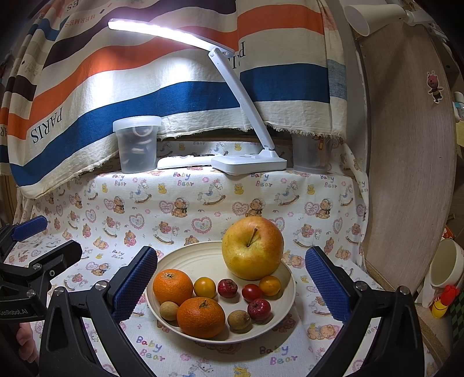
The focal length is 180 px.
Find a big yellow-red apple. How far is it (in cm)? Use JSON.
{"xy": [252, 257], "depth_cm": 21.0}
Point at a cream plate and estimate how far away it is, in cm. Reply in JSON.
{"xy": [199, 259], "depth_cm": 28.4}
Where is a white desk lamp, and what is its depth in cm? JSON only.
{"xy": [266, 161], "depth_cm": 30.2}
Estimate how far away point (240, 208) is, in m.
0.31
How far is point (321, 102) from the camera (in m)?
0.23
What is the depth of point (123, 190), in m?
0.29
